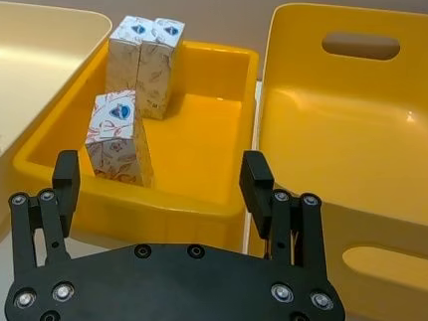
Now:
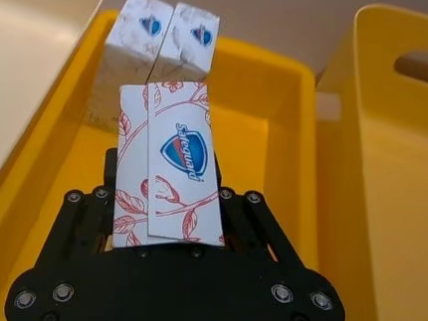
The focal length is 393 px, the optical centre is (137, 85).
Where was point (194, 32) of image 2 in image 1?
[166, 29]
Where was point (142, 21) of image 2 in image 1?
[133, 27]
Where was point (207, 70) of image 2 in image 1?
[174, 46]
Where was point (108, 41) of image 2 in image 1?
[111, 38]
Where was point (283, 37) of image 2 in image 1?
[244, 43]
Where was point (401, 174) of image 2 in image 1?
[351, 127]
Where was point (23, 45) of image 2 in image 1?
[62, 74]
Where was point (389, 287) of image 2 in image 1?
[339, 194]
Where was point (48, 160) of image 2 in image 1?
[77, 115]
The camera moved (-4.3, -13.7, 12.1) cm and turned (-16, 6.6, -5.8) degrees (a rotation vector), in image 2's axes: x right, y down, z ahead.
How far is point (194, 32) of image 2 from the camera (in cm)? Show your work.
Match in image 1: (166, 29)
Lens distortion: small
Without the rotation = (166, 29) rotated by (16, -6.6, 5.8) degrees = (133, -89)
Shift in y = -89 - 32 = -121 px
Pixels from centre = -89 - 85 = -174 px
Depth = (focal length * move down - pixels from centre * move ahead) / shift = (393 * (-13.7) - (-174) * 12.1) / (-121) = (-5384.1 - (-2105.4)) / (-121) = -3278.7 / (-121) = 27.1 cm
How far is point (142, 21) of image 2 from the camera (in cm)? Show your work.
Match in image 1: (133, 27)
Lens distortion: small
Without the rotation = (133, 27) rotated by (16, -6.6, 5.8) degrees = (97, -97)
Shift in y = -97 - 21 = -118 px
Pixels from centre = -97 - 85 = -182 px
Depth = (focal length * move down - pixels from centre * move ahead) / shift = (393 * (-13.7) - (-182) * 12.1) / (-118) = (-5384.1 - (-2202.2)) / (-118) = -3181.9 / (-118) = 27.0 cm
